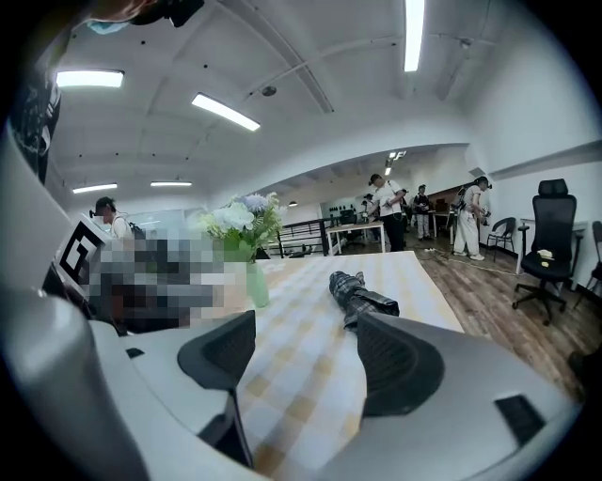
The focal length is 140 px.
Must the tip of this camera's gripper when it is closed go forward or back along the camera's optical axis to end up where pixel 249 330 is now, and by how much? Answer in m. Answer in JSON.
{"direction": "back", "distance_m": 0.024}

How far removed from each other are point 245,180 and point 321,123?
2718 millimetres

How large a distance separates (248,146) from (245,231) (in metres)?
4.57

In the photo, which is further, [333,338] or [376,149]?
[376,149]

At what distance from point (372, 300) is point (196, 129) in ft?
15.48

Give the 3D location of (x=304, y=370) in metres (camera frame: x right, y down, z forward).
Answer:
(0.003, 0.199, 0.177)

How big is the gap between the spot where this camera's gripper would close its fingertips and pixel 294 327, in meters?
0.23

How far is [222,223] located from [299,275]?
1.326ft

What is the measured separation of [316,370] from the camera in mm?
173

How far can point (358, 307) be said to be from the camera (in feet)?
0.75

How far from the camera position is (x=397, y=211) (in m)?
2.35

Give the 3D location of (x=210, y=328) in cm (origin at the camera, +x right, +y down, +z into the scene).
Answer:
(-4.7, 4.4, 5.9)

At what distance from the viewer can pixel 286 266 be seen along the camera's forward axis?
781 millimetres

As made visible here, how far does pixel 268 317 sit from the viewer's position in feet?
1.12

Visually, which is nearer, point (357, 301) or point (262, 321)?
point (357, 301)

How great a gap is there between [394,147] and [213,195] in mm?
5986

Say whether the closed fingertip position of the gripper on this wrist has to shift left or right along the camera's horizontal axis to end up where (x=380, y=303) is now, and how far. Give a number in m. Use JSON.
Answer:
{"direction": "right", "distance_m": 0.135}

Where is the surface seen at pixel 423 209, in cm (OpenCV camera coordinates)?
(368.1, -99.9, 350.0)

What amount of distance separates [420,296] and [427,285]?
0.07 meters

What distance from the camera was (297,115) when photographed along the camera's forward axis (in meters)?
2.88

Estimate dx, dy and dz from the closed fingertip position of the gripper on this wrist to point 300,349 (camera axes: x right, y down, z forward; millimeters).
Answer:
(3, 140, 117)

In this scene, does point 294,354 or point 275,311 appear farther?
point 275,311

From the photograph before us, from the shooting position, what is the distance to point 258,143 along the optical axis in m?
3.48

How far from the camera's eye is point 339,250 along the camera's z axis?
12.557 ft

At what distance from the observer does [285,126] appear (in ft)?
10.07

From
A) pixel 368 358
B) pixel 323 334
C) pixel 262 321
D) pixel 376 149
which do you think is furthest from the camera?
pixel 376 149

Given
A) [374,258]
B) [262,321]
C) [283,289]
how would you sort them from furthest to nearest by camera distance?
1. [374,258]
2. [283,289]
3. [262,321]
